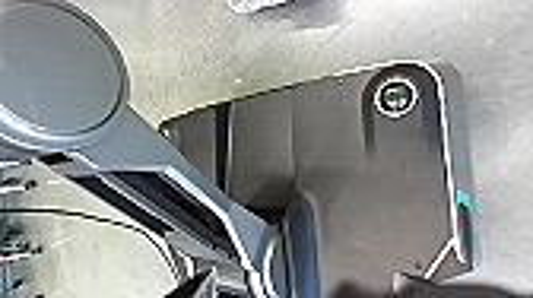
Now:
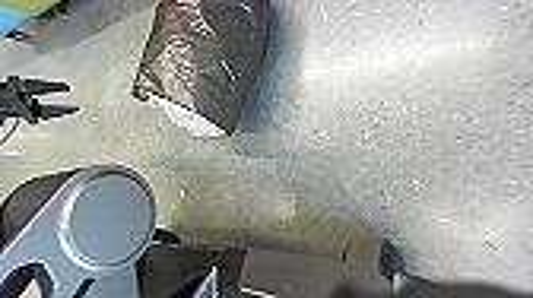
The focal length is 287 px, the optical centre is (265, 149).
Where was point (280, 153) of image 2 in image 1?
[334, 20]
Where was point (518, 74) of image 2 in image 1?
out of view
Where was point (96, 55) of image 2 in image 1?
out of view
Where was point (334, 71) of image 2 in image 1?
out of view
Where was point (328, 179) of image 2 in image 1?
[381, 32]
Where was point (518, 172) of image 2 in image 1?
out of view
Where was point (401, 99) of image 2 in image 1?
out of view
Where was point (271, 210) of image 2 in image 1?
[326, 73]
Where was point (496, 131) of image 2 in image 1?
out of view
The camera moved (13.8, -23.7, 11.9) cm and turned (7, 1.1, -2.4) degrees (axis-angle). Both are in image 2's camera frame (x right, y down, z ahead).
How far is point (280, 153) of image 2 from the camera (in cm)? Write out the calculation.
Same point in image 1: (334, 20)
Lens distortion: small
Without the rotation = (334, 20) rotated by (-7, -1.1, 2.4) degrees = (330, 63)
Shift in y = 63 − 153 = -90 px
Pixels from centre = 63 − 149 = -86 px
Depth = (focal length × move down − pixels from centre × move ahead) ÷ shift = (287 × (-23.7) − (-86) × 11.9) ÷ (-90) = (-6801.9 − (-1023.4)) ÷ (-90) = -5778.5 ÷ (-90) = 64.2 cm
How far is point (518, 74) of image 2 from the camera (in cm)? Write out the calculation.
Same point in image 1: out of view, so can't triangulate
Depth ≈ 42.3 cm
